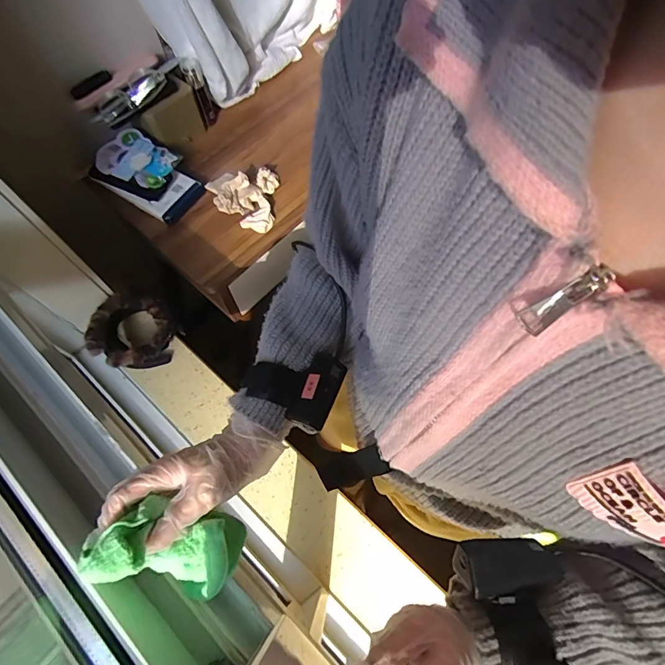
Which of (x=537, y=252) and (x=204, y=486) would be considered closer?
(x=537, y=252)

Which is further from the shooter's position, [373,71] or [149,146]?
[149,146]

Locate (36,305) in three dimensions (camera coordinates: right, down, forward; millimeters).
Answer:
(-529, -48, 725)

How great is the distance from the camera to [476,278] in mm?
196

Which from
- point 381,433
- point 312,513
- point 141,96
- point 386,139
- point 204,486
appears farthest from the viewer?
point 141,96

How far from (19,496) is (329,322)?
0.303 metres

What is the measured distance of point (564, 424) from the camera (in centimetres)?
19.2

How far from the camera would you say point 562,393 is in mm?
185

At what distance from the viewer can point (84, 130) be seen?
0.804 meters

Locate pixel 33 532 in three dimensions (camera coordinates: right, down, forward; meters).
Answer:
(-0.242, 0.162, 0.328)

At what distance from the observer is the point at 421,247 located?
0.747 ft

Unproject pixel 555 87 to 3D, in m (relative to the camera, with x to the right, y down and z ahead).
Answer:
(0.073, -0.080, 0.133)

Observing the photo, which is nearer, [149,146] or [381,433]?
[381,433]

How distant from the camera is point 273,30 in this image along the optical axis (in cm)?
100.9

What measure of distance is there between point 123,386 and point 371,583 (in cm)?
60.6

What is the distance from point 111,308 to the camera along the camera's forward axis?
2.709ft

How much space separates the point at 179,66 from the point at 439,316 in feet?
3.008

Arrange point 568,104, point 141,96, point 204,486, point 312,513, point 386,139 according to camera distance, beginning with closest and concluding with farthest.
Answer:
point 568,104
point 386,139
point 204,486
point 312,513
point 141,96

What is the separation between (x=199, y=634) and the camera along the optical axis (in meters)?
0.352

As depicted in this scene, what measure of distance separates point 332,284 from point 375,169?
0.154 metres

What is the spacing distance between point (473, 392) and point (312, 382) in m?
0.169

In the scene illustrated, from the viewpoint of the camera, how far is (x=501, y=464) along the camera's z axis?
0.229 meters

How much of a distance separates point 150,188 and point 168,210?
53 millimetres
